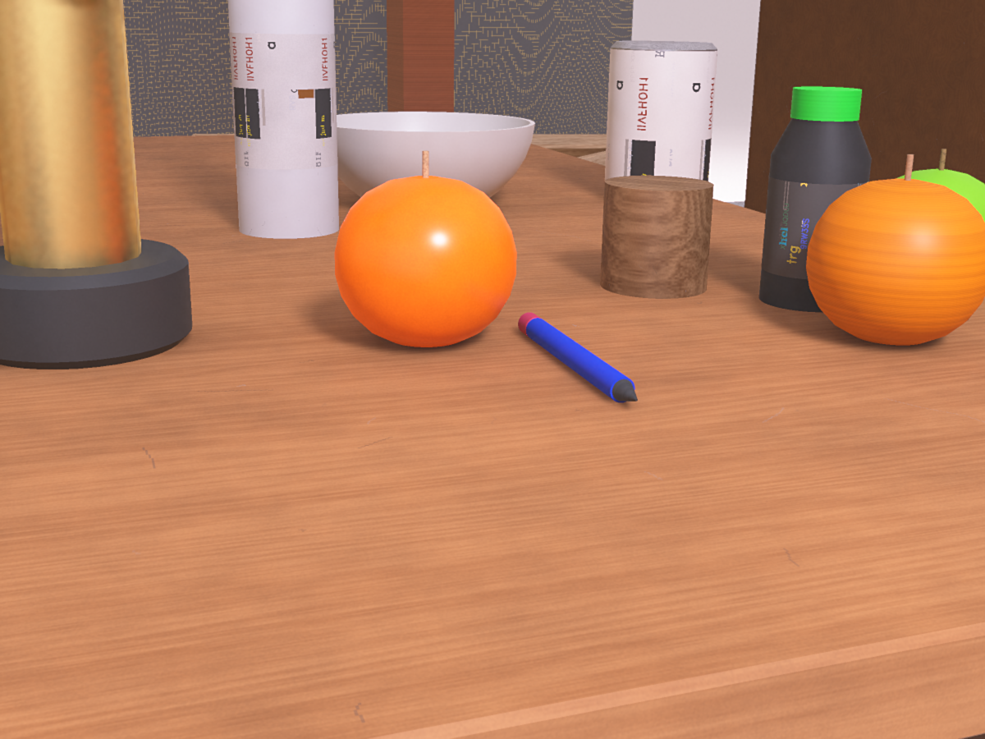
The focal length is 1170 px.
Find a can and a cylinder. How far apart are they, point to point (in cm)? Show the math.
Can: at (660, 108), depth ≈ 79.0 cm
Cylinder: at (656, 236), depth ≈ 54.4 cm
Offset in the image plane ≈ 12.0 cm
Depth offset = 79.0 - 54.4 = 24.6 cm
Straight-line distance = sqrt(offset in the image plane^2 + depth offset^2) = sqrt(12.0^2 + 24.6^2) = 27.4 cm
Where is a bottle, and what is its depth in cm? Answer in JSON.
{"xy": [808, 186], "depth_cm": 51.8}
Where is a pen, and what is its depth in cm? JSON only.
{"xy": [579, 359], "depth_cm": 42.9}
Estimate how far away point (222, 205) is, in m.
0.792
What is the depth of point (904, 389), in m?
0.424
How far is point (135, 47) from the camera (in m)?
3.391
